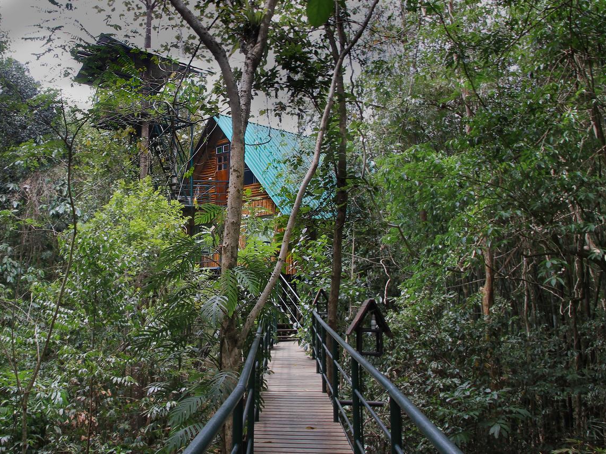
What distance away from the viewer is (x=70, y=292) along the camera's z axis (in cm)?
587

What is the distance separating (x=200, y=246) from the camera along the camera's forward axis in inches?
131

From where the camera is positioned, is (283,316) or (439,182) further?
(439,182)

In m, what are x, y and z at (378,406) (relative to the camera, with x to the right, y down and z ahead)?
(0.55, 1.29, 3.42)

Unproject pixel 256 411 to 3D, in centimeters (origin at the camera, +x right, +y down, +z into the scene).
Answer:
(-41, 164, 422)

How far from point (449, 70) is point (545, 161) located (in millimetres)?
2300

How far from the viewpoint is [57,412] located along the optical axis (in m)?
5.51

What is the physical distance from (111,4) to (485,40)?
3.68m

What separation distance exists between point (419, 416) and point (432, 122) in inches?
348

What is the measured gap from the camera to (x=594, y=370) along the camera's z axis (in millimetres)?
6012

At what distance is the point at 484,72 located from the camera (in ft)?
18.6

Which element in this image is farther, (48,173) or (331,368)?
(48,173)

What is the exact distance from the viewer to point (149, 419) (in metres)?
6.57

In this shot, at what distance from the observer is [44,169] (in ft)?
35.0

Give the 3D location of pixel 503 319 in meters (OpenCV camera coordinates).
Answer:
(2.77, 1.28, 6.56)

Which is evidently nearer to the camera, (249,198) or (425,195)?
(249,198)

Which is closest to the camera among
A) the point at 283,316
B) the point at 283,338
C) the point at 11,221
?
the point at 283,316

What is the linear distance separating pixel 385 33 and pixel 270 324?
429 cm

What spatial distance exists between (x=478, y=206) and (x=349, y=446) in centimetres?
294

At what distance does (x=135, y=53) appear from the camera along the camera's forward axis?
13.0 feet

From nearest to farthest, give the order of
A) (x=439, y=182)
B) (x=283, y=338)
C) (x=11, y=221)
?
(x=439, y=182)
(x=11, y=221)
(x=283, y=338)

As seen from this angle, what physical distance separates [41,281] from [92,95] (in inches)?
177

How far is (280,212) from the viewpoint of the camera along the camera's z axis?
6.23 meters
